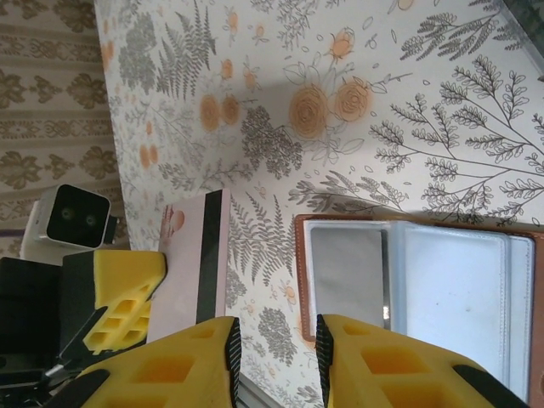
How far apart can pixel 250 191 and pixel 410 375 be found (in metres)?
0.284

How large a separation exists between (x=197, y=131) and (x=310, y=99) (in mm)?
181

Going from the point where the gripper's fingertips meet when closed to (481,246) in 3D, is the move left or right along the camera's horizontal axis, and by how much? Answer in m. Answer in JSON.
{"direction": "right", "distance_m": 0.109}

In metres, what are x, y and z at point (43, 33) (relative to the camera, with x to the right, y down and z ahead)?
(-0.420, -0.310, 0.597)

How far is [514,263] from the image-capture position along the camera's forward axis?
0.548ft

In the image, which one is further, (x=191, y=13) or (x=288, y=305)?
(x=191, y=13)

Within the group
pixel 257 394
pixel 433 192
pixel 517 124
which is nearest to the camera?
pixel 517 124

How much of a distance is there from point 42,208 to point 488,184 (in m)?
0.291

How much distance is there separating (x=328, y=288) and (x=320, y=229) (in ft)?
0.145

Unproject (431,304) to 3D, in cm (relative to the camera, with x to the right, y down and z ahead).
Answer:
(9.5, 6.1, 20.0)

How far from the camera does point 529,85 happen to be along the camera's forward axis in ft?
0.510

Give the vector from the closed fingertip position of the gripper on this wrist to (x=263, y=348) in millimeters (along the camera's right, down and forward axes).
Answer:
(-13, 127, 277)

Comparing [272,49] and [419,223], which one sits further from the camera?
[272,49]

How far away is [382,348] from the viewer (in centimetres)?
7.1

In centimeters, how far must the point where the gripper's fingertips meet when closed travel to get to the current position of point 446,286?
13.9

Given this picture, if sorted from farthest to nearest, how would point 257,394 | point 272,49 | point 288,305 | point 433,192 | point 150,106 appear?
point 150,106 → point 257,394 → point 288,305 → point 272,49 → point 433,192

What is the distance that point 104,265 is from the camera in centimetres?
17.9

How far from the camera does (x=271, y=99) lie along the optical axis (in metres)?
0.289

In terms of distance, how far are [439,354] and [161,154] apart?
18.45 inches

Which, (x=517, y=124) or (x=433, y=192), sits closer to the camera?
(x=517, y=124)

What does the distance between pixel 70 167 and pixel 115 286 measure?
582 millimetres

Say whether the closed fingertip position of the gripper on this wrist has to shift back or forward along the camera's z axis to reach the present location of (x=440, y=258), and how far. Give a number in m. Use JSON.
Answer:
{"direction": "forward", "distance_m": 0.098}

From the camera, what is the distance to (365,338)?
7.4 cm

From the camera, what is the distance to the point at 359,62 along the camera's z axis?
0.219m

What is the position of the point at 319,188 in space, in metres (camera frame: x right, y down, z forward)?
(0.036, -0.012, 0.267)

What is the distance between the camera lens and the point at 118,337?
0.193 metres

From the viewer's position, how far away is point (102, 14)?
565mm
